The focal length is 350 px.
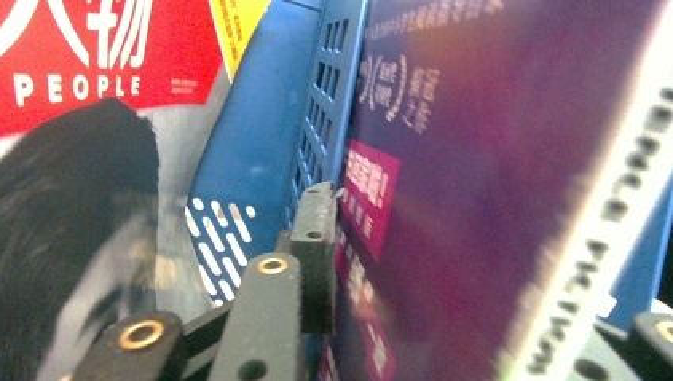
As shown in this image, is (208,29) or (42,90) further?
(208,29)

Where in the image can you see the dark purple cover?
(495, 160)

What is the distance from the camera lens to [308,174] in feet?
0.530

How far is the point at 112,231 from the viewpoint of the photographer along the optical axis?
11.7 cm

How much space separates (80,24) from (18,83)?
0.080 ft

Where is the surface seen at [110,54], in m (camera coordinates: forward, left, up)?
(0.099, 0.066, 0.039)

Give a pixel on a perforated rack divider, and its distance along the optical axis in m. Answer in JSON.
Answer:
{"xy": [329, 104], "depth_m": 0.137}

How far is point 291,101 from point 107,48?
0.366 feet

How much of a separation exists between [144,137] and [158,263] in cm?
6.7

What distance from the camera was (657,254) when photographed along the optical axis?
0.164 meters

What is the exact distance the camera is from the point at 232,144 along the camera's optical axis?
0.203m

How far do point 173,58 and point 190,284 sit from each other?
13.6 centimetres

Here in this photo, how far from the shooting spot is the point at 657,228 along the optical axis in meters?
0.165

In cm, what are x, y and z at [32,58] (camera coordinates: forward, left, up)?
(7.2, 6.4, 2.8)

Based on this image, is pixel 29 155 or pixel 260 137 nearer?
pixel 29 155

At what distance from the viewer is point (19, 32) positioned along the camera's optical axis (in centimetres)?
6.9

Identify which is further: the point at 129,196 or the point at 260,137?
the point at 260,137

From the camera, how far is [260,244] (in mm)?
234

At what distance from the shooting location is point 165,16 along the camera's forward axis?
12.2cm
